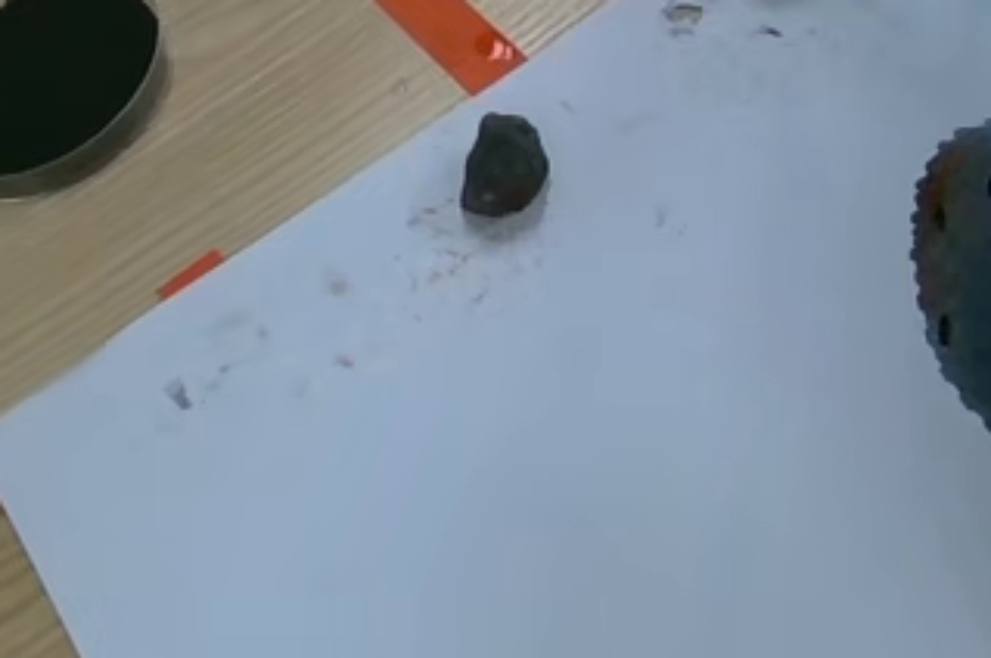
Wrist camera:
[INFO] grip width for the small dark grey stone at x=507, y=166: 2.1 centimetres
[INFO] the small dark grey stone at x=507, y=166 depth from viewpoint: 31.2 centimetres
